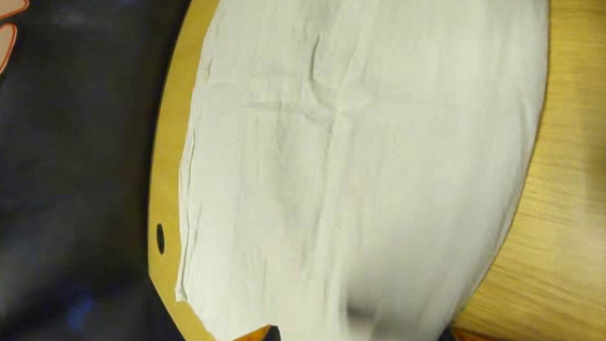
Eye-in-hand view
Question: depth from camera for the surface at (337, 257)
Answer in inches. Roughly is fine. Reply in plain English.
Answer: The distance from the camera to the surface at (337, 257) is 7 in.

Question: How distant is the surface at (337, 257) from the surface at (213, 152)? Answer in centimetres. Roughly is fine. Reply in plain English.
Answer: Between the surface at (213, 152) and the surface at (337, 257), the distance is 19 cm.

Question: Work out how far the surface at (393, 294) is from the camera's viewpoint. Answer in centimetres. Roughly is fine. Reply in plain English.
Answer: The distance between the lens and the surface at (393, 294) is 15 cm.

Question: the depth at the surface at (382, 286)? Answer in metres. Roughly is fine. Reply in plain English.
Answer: The range from the camera to the surface at (382, 286) is 0.15 m.

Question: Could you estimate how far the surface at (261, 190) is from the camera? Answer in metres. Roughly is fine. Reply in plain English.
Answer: Looking through the camera, the surface at (261, 190) is about 0.24 m away.

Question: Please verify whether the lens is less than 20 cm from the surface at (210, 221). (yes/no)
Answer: no

